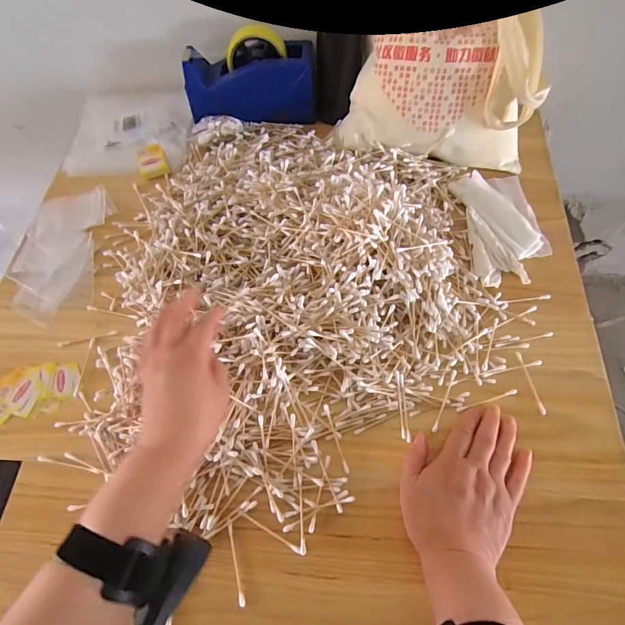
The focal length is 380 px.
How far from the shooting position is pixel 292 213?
1.623 ft

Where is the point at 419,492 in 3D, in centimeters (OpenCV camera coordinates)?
(10.3, 17.3, 36.8)

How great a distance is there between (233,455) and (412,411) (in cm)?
19.9

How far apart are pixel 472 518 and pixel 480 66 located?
0.524 metres

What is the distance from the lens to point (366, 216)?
46.0 centimetres

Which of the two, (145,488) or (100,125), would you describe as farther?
(100,125)

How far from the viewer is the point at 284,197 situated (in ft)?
1.666

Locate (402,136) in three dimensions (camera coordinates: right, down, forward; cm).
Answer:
(12.8, -24.9, 54.3)

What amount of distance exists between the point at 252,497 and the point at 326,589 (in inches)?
4.32

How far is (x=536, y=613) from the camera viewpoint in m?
0.349

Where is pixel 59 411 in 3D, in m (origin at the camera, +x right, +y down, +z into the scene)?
(-0.294, 0.114, 0.443)

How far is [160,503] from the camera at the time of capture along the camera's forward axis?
0.285 m

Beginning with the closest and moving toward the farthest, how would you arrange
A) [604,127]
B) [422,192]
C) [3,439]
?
1. [3,439]
2. [422,192]
3. [604,127]

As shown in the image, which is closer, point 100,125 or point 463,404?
point 463,404

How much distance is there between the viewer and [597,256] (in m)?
0.979

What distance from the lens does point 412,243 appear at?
45.7 cm

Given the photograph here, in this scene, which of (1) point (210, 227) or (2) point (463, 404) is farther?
(1) point (210, 227)

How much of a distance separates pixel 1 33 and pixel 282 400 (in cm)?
150.6

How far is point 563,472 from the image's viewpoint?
398 millimetres

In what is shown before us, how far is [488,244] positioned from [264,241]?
0.976ft

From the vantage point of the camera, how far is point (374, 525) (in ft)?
1.247

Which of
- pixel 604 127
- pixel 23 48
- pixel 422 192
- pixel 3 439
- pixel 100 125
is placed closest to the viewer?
pixel 3 439

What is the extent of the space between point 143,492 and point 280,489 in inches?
5.83
